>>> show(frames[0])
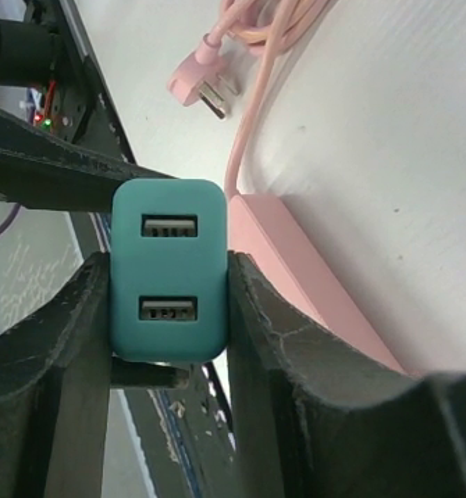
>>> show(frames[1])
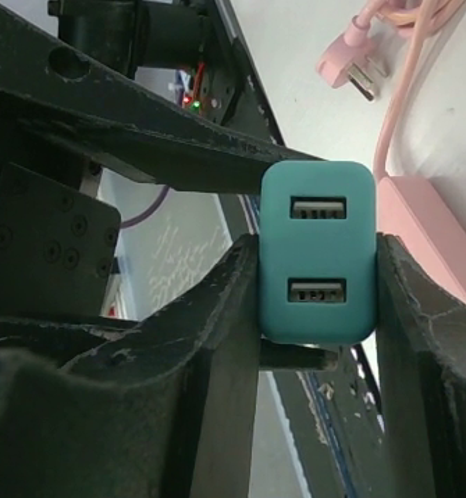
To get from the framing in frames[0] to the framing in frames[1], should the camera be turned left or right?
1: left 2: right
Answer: 1
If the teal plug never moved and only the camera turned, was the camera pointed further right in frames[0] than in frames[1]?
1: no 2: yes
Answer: 2
